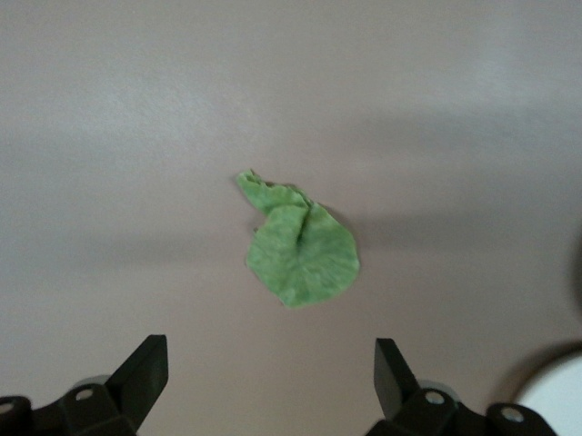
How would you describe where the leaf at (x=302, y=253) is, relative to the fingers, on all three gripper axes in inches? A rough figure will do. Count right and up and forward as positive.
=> (1, 1, 7)
